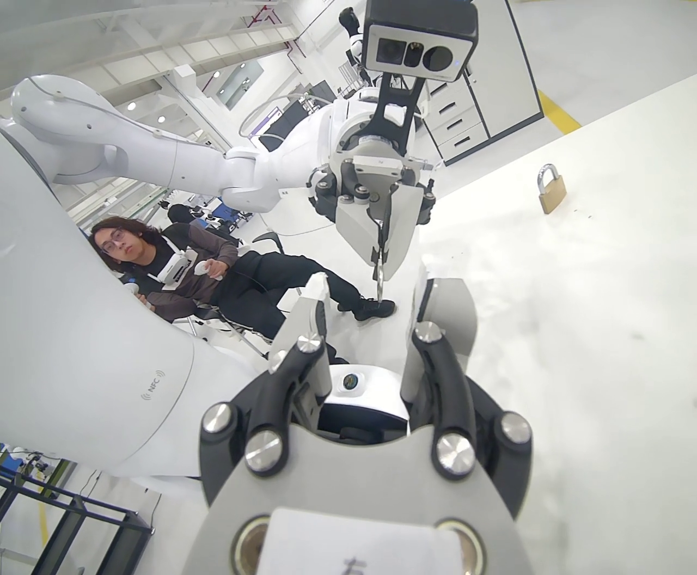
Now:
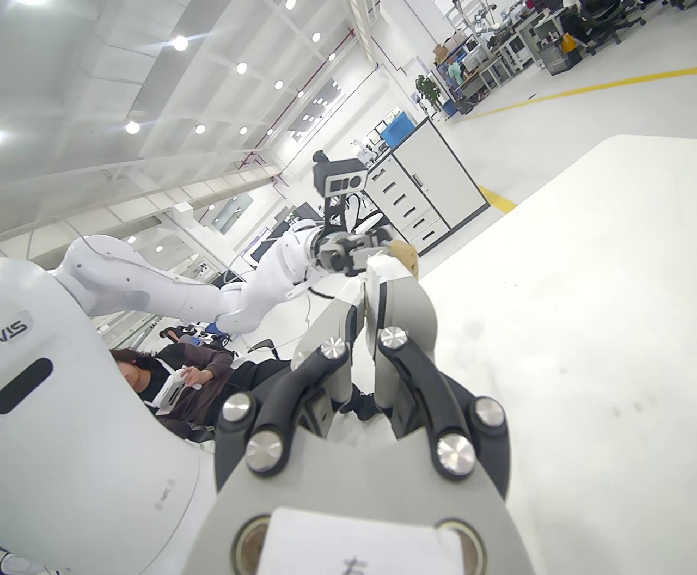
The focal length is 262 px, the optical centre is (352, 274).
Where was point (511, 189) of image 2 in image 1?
[572, 101]
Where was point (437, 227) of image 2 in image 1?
[475, 132]
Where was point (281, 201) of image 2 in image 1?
[296, 76]
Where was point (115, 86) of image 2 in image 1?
out of view
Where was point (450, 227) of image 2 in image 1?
[489, 135]
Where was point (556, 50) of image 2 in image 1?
out of view
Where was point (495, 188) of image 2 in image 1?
[553, 95]
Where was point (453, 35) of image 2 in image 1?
out of view
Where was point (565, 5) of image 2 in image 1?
out of view
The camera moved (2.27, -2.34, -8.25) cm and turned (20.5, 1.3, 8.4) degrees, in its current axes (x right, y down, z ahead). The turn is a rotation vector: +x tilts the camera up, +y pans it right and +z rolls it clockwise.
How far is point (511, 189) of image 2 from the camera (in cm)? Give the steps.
Same point in image 1: (572, 101)
Lens distortion: too large to triangulate
Depth ≈ 222.5 cm
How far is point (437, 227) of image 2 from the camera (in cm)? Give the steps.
Same point in image 1: (475, 132)
Lens distortion: small
Corrected for the turn = (475, 132) rotated by (-20.5, -1.3, -8.4) degrees = (441, 225)
Disparity in x = 441 - 437 = 4 px, too small to triangulate
Depth ≈ 242.6 cm
